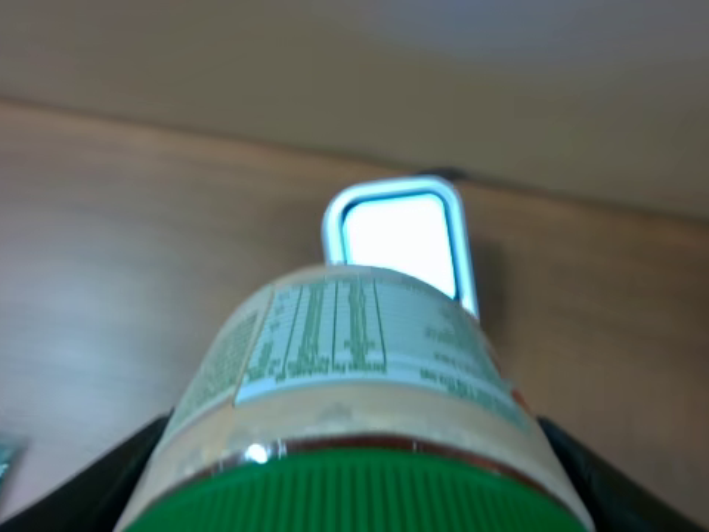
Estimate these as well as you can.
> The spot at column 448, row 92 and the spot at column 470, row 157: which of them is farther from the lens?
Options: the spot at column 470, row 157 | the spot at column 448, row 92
the spot at column 470, row 157
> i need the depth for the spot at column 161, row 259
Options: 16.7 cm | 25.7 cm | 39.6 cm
39.6 cm
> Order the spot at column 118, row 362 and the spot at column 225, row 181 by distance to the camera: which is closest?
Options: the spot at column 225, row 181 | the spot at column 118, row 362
the spot at column 118, row 362
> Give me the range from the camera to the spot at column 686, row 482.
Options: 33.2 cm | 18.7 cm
33.2 cm
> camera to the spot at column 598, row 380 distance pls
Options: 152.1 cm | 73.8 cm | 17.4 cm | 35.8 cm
35.8 cm
